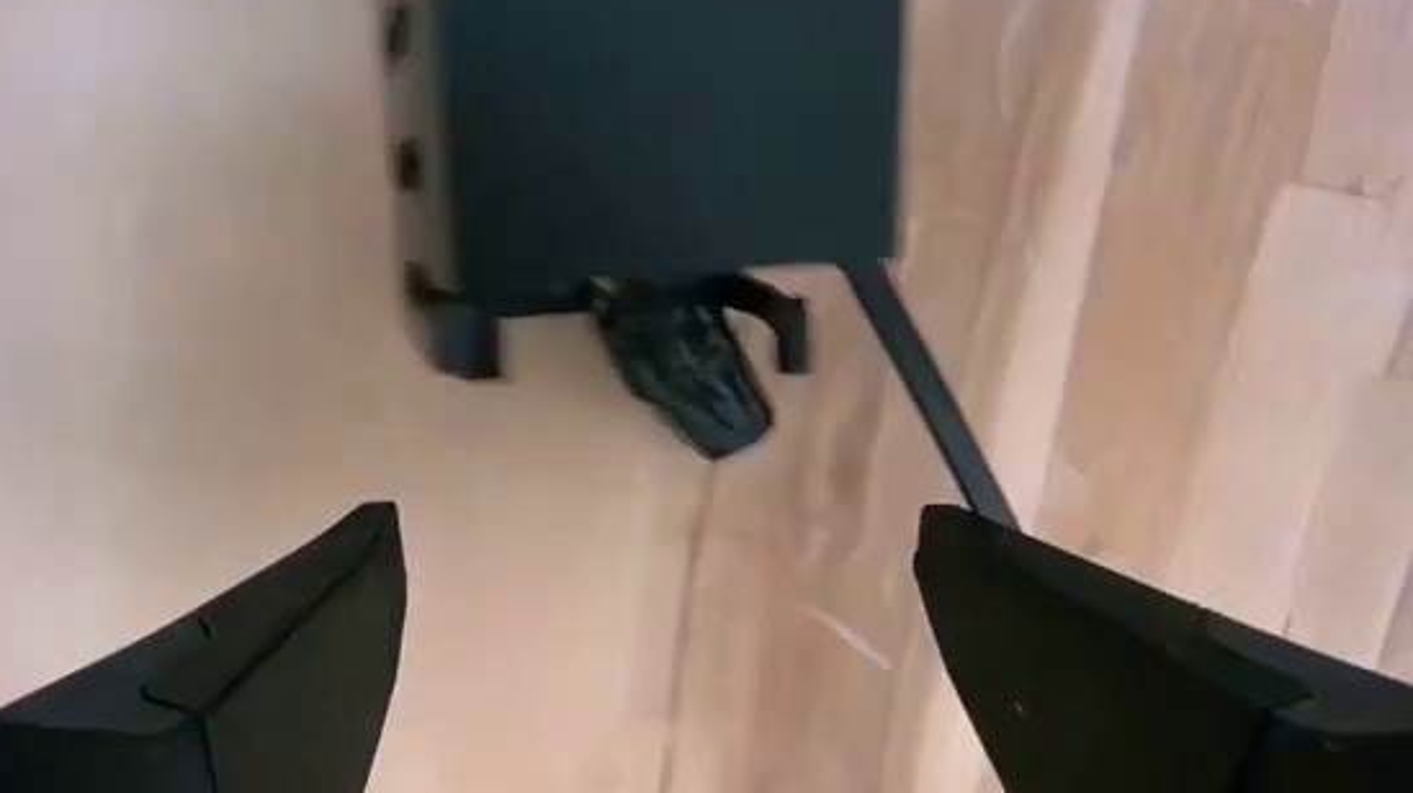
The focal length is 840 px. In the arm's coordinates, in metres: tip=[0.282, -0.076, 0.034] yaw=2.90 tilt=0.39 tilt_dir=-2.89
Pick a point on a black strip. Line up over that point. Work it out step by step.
Black strip: at (873, 284)
Spot straight below the gripper: (583, 478)
Gap right in the image ≈ 0.056 m
Gap up in the image ≈ 0.032 m
Image right, in the arm's axes = (cos(yaw), sin(yaw)) = (cos(2.90), sin(2.90)) = (-0.971, 0.239)
Image up, in the arm's axes = (-sin(yaw), cos(yaw)) = (-0.239, -0.971)
Move = gap right · image right + gap up · image up = 0.056 · (-0.971, 0.239) + 0.032 · (-0.239, -0.971) = (-0.062, -0.018) m
Goal = tip + move = (0.282, -0.076) + (-0.062, -0.018) = (0.220, -0.094) m
Distance to move = √((-0.062)² + (-0.018)²) = 0.065 m
Lined up before the move (within 0.02 m)? 0.065 ≥ 0.02, so no
